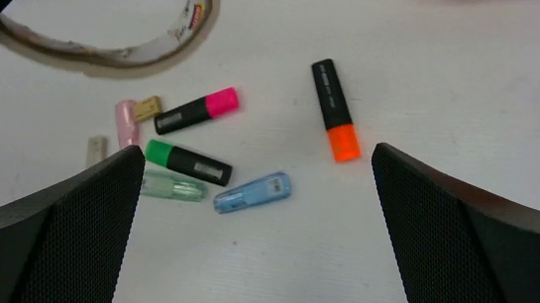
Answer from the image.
[request] What is the Euclidean distance from the gripper fingertips to the orange highlighter at pixel (335,110)?
a) 83.7 cm
b) 24.8 cm
c) 45.6 cm
[reply] b) 24.8 cm
[request] Do I correct left or right to get aligned with the pink eraser at pixel (126,123)?
a) right
b) left
[reply] b) left
[request] The gripper tips — how far from the blue clip at pixel (252,193)?
a) 26.0 cm
b) 57.1 cm
[reply] a) 26.0 cm
[request] Looking at the image, how far left or right of the fingertips is the green highlighter at pixel (187,162)?
a) 7.9 cm right
b) 7.9 cm left
[reply] b) 7.9 cm left
[request] Which way is the beige eraser at pixel (147,109) from the gripper, left or right?
a) right
b) left
[reply] b) left
[request] How far away along the pointing direction is the green highlighter at pixel (187,162) from the gripper fingertips?
a) 23.6 cm
b) 4.7 cm
c) 8.0 cm
d) 13.8 cm
[reply] d) 13.8 cm
[request] How far must the jaws travel forward to reach the level of the pink highlighter at pixel (196,110)?
a) 18.8 cm
b) 41.1 cm
c) 8.6 cm
d) 89.9 cm
[reply] a) 18.8 cm
[request] How far forward, along the gripper's axis, is the pale green clip at pixel (172,186) from the tips of the jaws?
a) 11.9 cm
b) 25.7 cm
c) 55.4 cm
[reply] a) 11.9 cm
